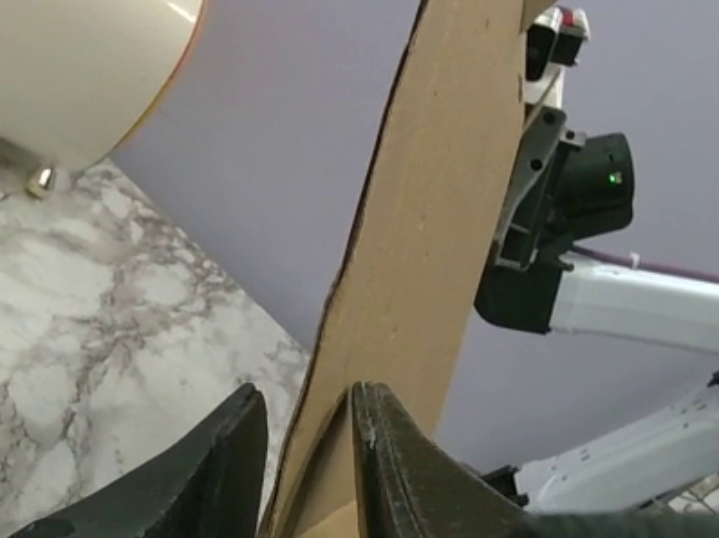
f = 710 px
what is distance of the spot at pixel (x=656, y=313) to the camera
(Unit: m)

0.538 metres.

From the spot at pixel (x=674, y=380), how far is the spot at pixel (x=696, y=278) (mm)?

399 millimetres.

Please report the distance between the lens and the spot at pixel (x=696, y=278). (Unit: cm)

54.8 centimetres.

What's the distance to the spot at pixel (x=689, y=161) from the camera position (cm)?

78.3 centimetres.

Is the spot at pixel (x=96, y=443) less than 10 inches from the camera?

Nope.

